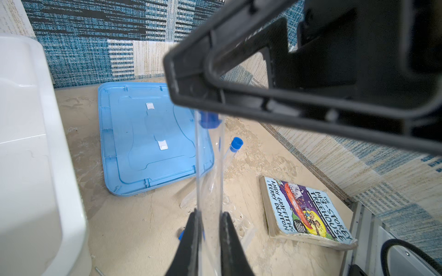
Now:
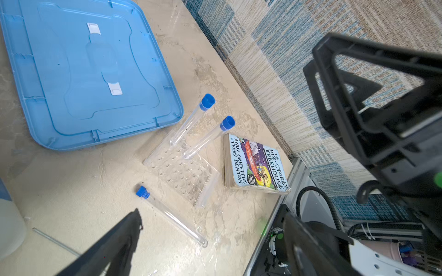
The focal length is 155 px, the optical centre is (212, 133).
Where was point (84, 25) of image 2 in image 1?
[144, 104]
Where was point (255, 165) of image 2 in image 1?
[301, 210]
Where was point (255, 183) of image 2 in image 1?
[306, 231]
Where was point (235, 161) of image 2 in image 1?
[276, 204]
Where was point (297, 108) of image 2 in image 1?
[336, 144]
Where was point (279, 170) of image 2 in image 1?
[334, 217]
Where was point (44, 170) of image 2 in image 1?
[109, 213]
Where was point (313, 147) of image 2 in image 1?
[373, 187]
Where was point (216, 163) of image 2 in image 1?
[256, 209]
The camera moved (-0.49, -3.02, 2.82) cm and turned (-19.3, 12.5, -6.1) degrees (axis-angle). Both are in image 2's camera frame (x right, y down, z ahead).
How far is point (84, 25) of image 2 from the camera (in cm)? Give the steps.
In image 1: (144, 104)
Lens distortion: small, but non-square pixels can throw off triangulation
Estimated depth ≈ 32.0 cm
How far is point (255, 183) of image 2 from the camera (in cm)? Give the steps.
In image 1: (306, 231)
Lens distortion: small, but non-square pixels can throw off triangulation
Estimated depth ≈ 37.8 cm
